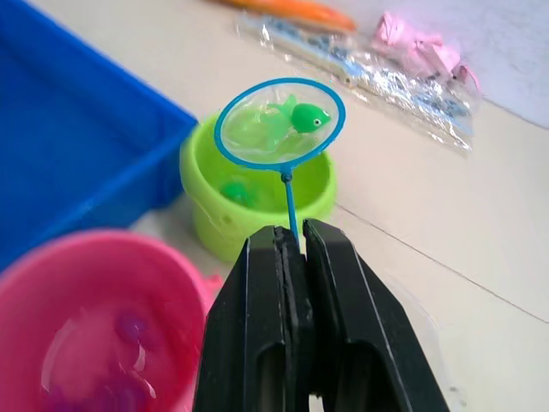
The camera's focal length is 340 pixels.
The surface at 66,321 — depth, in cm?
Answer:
approx. 19.2 centimetres
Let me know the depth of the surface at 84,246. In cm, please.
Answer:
approx. 16.8 centimetres
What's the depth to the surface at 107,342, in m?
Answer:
approx. 0.200 metres
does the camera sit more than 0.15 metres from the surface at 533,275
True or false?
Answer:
true
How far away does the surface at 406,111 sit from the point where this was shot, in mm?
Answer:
approx. 468 millimetres
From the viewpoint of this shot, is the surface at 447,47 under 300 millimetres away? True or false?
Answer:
false
